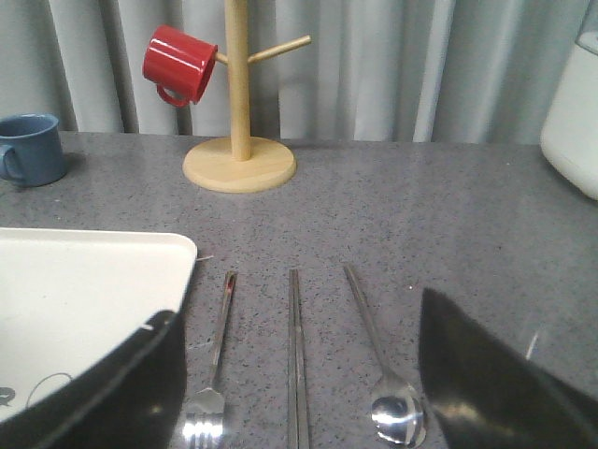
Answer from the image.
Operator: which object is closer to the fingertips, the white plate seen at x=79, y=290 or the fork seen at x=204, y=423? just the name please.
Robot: fork
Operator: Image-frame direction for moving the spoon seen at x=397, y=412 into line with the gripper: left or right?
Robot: left
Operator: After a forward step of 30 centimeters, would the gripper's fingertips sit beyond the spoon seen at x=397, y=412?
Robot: Yes.
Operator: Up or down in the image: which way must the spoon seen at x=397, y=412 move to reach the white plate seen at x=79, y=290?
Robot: up
